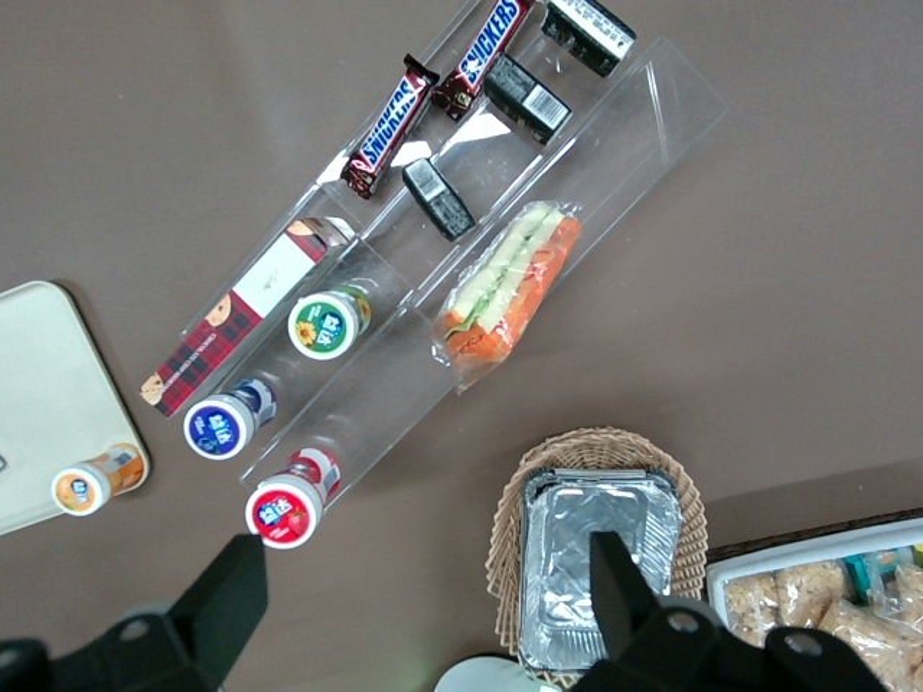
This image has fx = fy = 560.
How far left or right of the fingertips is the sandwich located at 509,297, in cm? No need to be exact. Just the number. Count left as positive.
-4
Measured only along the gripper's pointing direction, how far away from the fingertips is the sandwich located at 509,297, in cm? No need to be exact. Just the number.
24
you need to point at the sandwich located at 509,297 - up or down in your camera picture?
up
